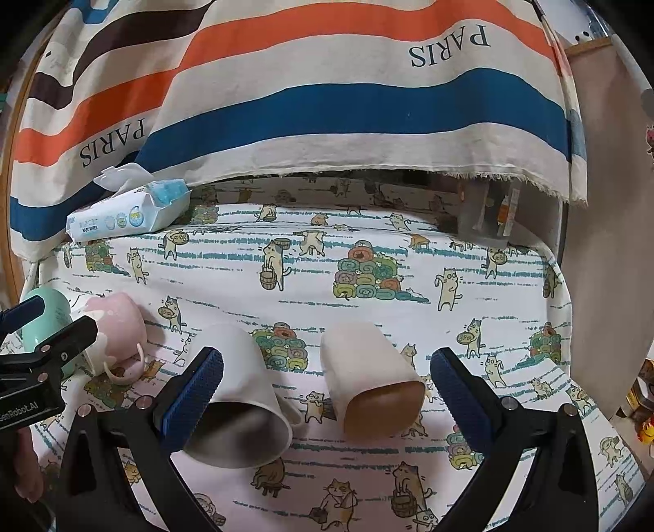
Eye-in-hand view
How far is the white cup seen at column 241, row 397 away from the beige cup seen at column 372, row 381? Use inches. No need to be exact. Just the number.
4

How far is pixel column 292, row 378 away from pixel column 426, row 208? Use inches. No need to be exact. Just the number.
13

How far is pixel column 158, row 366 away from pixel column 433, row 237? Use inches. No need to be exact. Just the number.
14

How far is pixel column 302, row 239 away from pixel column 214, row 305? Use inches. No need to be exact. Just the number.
5

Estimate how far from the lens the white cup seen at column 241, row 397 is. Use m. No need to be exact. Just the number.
0.13

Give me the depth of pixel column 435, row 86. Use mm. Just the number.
214

